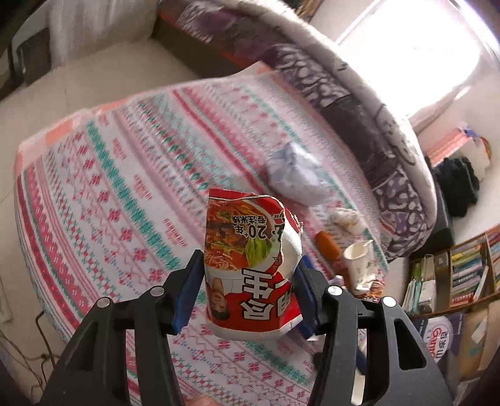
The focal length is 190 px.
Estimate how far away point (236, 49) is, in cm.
50.0
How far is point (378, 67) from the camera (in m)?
0.577
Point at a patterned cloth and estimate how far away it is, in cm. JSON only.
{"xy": [125, 175], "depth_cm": 21.0}
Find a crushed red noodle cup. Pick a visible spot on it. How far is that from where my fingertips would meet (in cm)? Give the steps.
Where the fingertips would meet: pixel (246, 257), depth ≈ 13.1 cm
Crushed red noodle cup: pixel (250, 265), depth ≈ 9.1 cm
Forward = object depth − fingertip depth = 9.1 − 13.1 = -4.0 cm
Right of the fingertips ≈ 0.2 cm
Down from the fingertips ≈ -0.6 cm
Straight-line distance = √(forward² + right² + down²) = √((-4.0)² + 0.2² + (-0.6)²) = 4.0 cm
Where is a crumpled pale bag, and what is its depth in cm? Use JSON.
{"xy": [297, 175], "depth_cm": 26.0}
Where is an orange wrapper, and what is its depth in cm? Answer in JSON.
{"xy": [327, 245], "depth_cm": 29.1}
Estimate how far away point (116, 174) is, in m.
0.205
